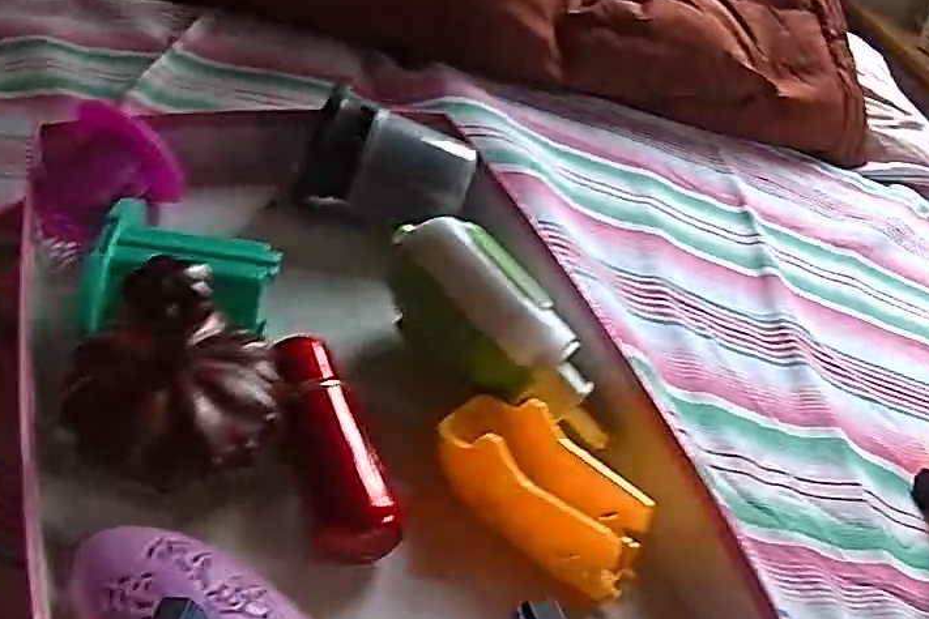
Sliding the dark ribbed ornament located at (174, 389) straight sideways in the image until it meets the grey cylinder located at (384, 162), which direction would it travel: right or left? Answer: right
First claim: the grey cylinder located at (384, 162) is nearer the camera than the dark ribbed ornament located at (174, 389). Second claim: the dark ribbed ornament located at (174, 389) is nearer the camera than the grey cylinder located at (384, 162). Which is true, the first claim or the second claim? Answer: the second claim
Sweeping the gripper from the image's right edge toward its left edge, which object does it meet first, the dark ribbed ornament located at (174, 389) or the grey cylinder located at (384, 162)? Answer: the grey cylinder
